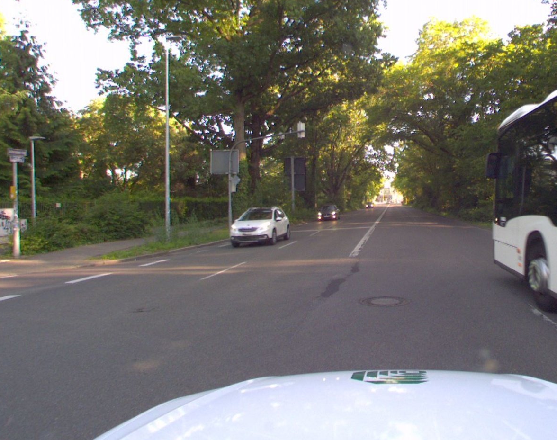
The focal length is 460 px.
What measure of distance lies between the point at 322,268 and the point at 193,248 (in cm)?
1041

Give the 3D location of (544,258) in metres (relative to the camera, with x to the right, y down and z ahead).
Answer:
(3.66, 0.54, 5.74)

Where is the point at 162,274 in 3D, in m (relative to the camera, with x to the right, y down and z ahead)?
(-2.55, 1.24, 11.86)

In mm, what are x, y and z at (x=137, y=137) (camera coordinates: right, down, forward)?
(-12026, -7485, 45155)

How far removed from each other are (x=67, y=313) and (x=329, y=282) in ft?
13.4

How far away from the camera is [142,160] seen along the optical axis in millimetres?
48101

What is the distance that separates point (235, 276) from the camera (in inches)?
410

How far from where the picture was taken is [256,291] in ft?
27.0

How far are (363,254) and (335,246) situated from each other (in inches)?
124

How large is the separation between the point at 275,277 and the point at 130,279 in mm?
3493

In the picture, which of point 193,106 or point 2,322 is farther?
point 193,106

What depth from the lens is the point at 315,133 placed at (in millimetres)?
50273

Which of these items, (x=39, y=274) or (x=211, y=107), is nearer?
(x=39, y=274)

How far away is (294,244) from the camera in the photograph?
58.5 feet

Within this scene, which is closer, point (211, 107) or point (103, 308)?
point (103, 308)

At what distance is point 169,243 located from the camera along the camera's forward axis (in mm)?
20024

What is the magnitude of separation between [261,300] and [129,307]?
6.62 feet

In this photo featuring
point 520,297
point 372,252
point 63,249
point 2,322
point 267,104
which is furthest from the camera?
point 267,104

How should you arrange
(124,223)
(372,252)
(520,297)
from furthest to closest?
(124,223)
(372,252)
(520,297)

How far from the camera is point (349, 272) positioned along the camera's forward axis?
9665mm

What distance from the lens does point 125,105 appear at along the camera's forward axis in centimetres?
2355

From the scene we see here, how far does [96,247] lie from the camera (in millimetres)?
19239

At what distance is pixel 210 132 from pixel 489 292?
28.4 m
